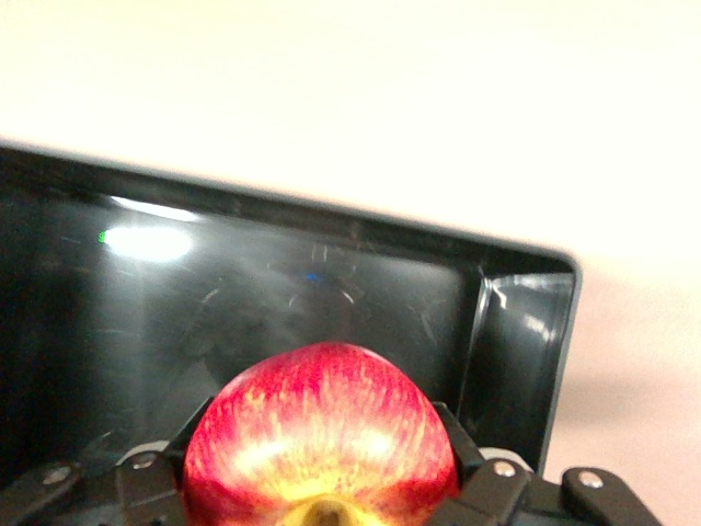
I'm wondering how far point (661,209) is from the apple @ (320,437). Answer in cm. Leave out the unit.

32.1

Does point (457,214) or the apple @ (320,437) sit farther from the camera?

point (457,214)

Is the camera more than 10 centimetres away from point (6,170)? (Y/N)

Y

